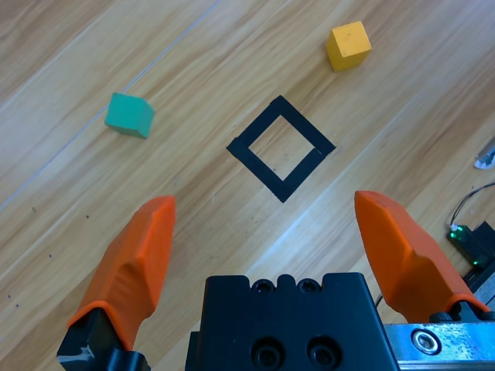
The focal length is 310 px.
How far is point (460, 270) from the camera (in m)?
0.38
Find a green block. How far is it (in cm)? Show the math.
Location: (129, 116)
Edges: (108, 110), (152, 121)
Size in pixels = √((152 - 108)² + (121 - 110)²) = 45 px
Real size ≈ 5.2 cm
Distance from the camera = focal length · real size / size in pixels = 310 · 5.2 / 45 = 35.8 cm
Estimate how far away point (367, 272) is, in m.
0.38
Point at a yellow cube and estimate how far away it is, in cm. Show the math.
Location: (348, 44)
Edges: (327, 53), (368, 39)
Size in pixels = √((368 - 327)² + (53 - 39)²) = 43 px
Real size ≈ 5.2 cm
Distance from the camera = focal length · real size / size in pixels = 310 · 5.2 / 43 = 37.5 cm
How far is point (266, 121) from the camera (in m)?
0.40
